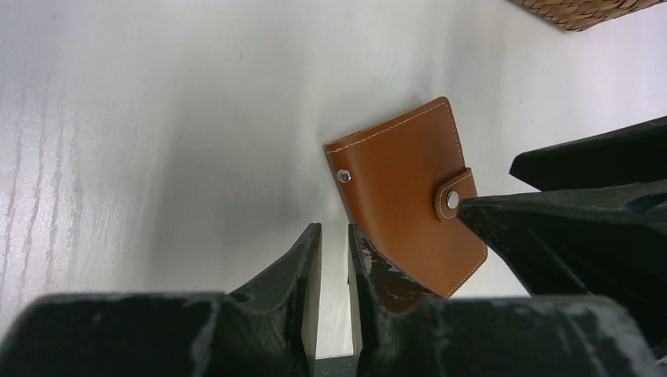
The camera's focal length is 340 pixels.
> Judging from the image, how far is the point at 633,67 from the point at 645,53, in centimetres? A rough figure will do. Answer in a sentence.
Going straight from the point at 633,67 to the point at 645,53 covers 4 centimetres.
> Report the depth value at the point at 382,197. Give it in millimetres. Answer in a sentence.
From where the picture was taken, the point at 382,197 is about 162 millimetres away.
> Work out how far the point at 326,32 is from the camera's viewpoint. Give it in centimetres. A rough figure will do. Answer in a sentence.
Relative to the camera, the point at 326,32 sits at a depth of 16 centimetres.
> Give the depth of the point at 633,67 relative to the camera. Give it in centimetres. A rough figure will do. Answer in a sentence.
The camera sees the point at 633,67 at a depth of 36 centimetres.
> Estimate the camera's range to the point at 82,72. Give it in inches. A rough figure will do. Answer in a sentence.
The distance between the lens and the point at 82,72 is 4 inches.
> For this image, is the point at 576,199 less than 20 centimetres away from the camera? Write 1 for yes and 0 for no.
1
